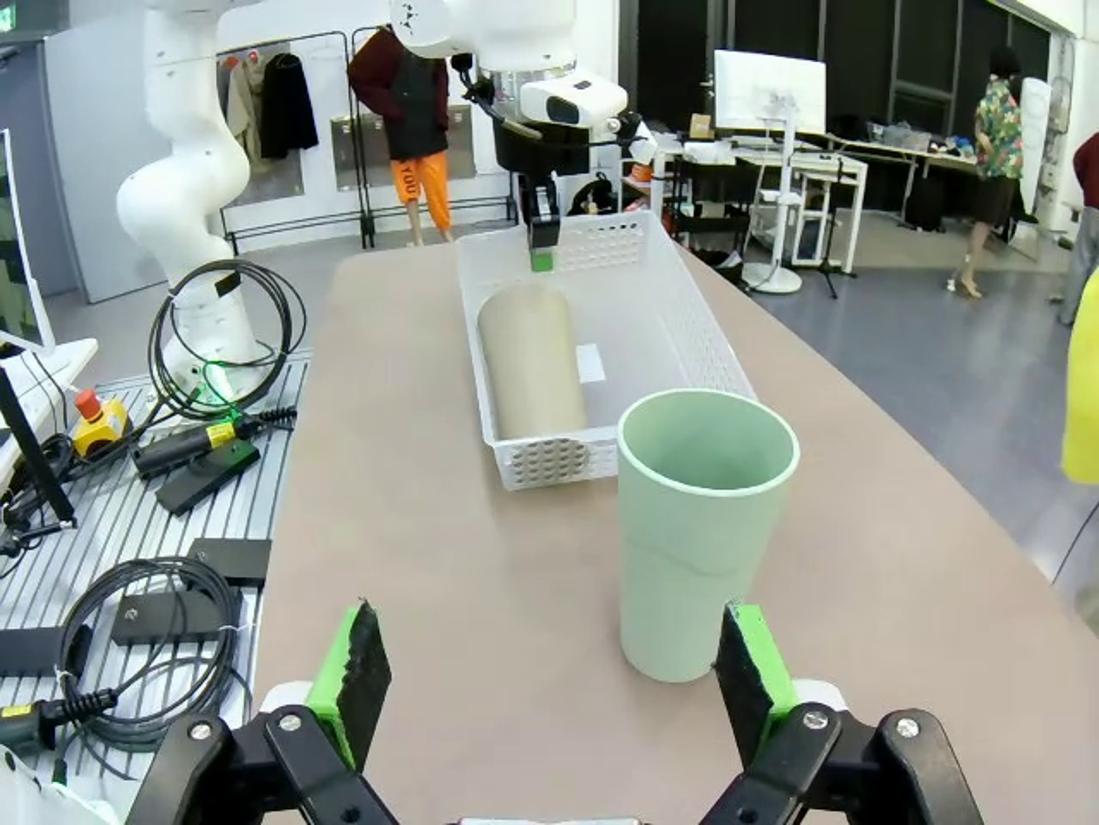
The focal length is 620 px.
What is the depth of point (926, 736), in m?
0.08
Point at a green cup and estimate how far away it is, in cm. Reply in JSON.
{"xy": [708, 459], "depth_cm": 34.1}
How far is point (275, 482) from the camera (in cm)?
73.7
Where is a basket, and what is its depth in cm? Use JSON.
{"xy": [624, 279], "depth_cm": 66.2}
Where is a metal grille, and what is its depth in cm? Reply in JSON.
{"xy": [124, 523], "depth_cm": 66.9}
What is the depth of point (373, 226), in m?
3.90
